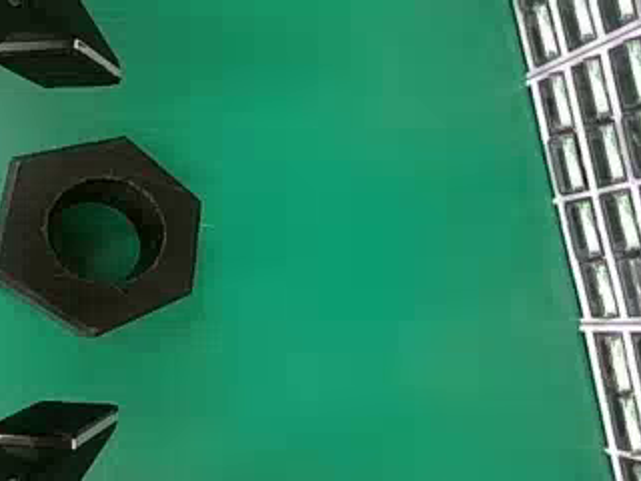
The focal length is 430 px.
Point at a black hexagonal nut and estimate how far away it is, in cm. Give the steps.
Location: (103, 173)
Endpoints: (84, 335), (104, 142)
Size in pixels = √((104 - 84)² + (335 - 142)²) = 194 px
Physical size ≈ 9.1 cm
Distance from the camera = focal length · physical size / size in pixels = 430 · 9.1 / 194 = 20.2 cm
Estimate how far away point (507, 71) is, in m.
0.55
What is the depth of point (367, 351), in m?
0.35
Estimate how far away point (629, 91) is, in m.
0.48
